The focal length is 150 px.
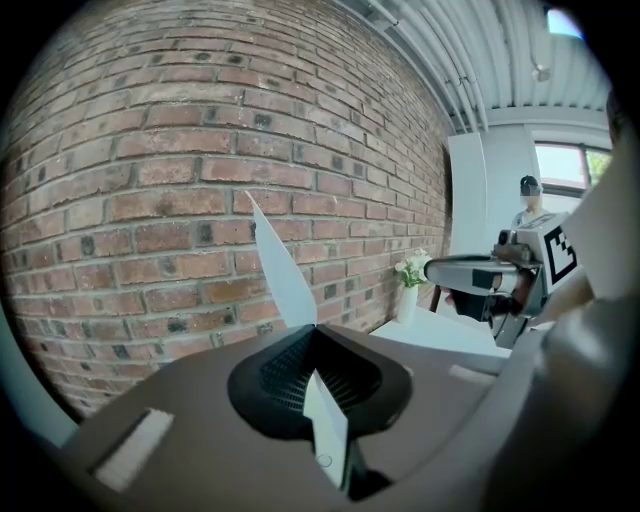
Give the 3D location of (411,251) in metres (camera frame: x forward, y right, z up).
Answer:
(0.681, 0.458, 0.011)

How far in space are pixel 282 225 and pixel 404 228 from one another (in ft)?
1.77

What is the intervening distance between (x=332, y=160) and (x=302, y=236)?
0.706 ft

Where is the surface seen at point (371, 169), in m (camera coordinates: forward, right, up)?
(0.439, 0.170, 0.273)

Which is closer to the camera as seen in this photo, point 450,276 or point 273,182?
point 450,276

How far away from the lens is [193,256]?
23.0 centimetres

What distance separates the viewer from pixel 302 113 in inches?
11.28

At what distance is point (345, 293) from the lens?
1.504 feet

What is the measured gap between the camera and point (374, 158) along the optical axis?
1.443ft

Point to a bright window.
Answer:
[566, 165]

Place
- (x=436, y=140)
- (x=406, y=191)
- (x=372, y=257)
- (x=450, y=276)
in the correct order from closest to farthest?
(x=450, y=276) < (x=372, y=257) < (x=406, y=191) < (x=436, y=140)

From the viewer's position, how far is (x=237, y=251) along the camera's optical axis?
0.27m

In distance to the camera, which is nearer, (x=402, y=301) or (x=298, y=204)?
(x=298, y=204)

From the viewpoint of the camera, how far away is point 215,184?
23.0 centimetres

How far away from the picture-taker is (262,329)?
1.069 ft

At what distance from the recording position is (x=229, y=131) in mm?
219

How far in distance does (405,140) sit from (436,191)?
1.607 ft

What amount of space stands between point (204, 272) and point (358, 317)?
1.624 ft
